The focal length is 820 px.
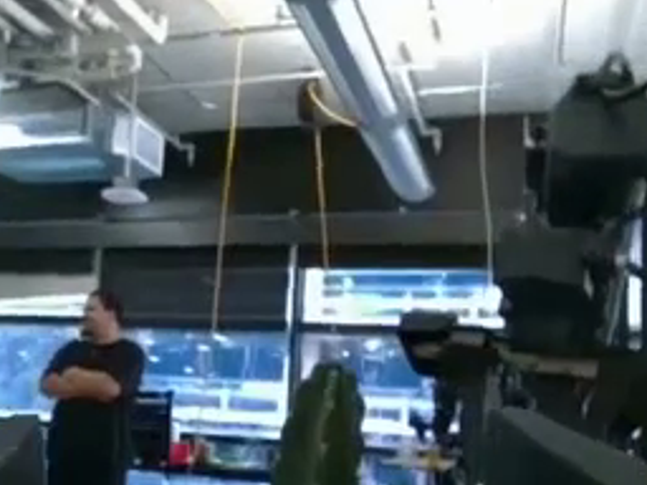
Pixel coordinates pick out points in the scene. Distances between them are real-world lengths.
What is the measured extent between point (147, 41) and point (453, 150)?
2.045 m

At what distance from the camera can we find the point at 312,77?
4.872 meters

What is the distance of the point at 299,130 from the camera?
538.9cm

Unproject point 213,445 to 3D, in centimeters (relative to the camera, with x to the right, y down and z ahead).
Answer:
(-61.8, 113.1, 445.9)

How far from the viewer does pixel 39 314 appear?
503.2cm

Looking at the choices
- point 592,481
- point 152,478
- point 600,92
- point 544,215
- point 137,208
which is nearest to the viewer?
point 592,481

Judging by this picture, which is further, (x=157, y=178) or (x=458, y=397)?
(x=157, y=178)

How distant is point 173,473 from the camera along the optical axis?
4258mm

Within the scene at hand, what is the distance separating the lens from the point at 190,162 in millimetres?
5336

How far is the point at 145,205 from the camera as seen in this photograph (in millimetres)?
5257

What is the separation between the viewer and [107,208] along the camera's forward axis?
526.0 centimetres

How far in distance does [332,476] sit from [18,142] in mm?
4777

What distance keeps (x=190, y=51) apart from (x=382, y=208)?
4.962 ft

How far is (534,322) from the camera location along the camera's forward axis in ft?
1.655

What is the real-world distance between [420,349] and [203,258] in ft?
15.367

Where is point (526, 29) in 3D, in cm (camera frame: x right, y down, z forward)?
(96.4, -103.7, 431.2)

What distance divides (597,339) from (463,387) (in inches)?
3.14

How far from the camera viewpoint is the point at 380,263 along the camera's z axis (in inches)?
200.48

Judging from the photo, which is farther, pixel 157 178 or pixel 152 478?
pixel 157 178

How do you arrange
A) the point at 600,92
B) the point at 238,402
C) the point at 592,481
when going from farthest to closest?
the point at 238,402
the point at 600,92
the point at 592,481

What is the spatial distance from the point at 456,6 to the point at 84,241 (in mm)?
2657

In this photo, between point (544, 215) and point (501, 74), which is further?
point (501, 74)

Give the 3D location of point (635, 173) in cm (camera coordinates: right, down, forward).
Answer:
(16.7, -3.7, 48.5)
